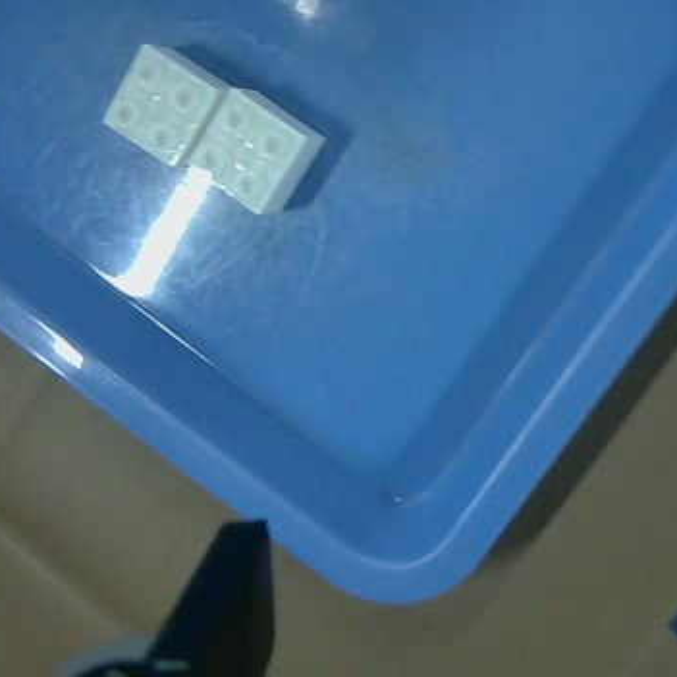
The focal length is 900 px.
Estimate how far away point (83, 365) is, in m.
0.31
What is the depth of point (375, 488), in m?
0.32
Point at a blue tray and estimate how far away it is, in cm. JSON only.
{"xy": [556, 12], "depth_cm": 30.1}
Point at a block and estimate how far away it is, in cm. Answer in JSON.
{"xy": [166, 99], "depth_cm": 30.8}
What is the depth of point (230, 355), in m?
0.33
